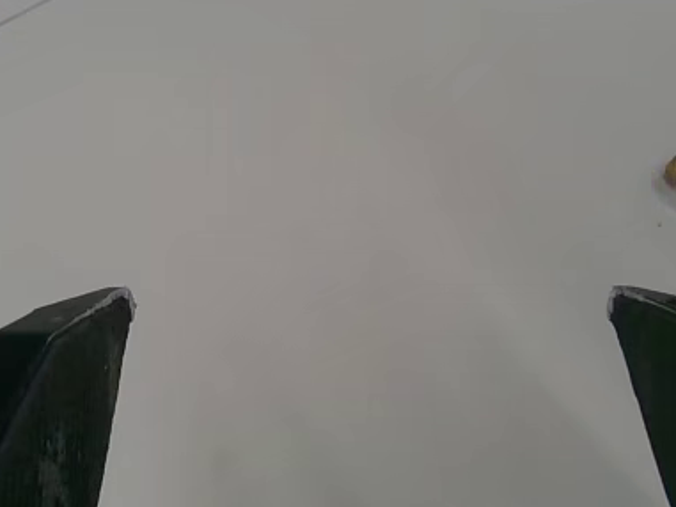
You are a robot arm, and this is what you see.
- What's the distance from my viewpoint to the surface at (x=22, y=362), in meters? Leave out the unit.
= 0.068
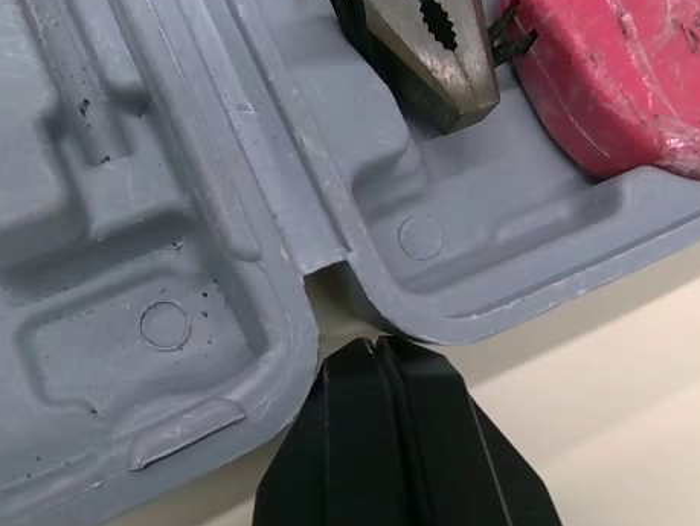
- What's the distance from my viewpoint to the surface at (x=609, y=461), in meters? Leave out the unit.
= 0.111
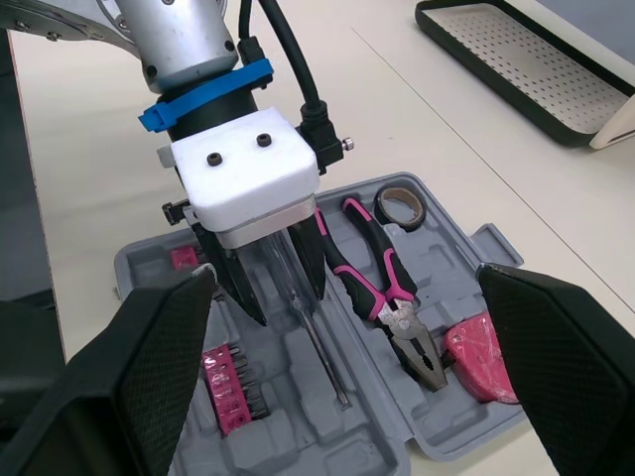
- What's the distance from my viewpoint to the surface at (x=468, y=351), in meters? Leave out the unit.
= 0.243
